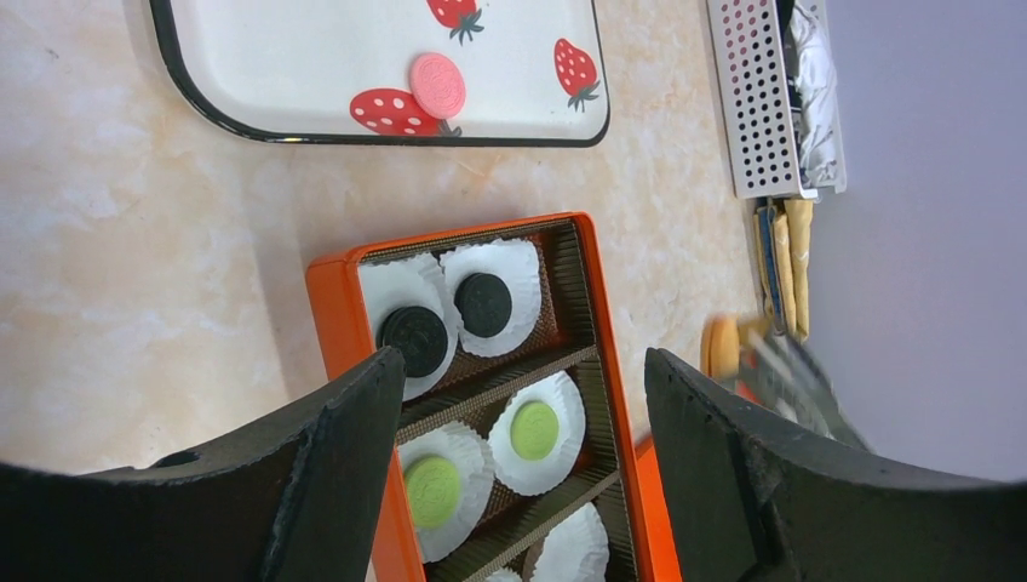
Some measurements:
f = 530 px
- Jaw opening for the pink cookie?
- 1.7 inches.
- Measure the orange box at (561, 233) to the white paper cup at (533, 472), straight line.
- 7.3 inches.
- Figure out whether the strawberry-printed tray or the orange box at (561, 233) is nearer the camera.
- The strawberry-printed tray.
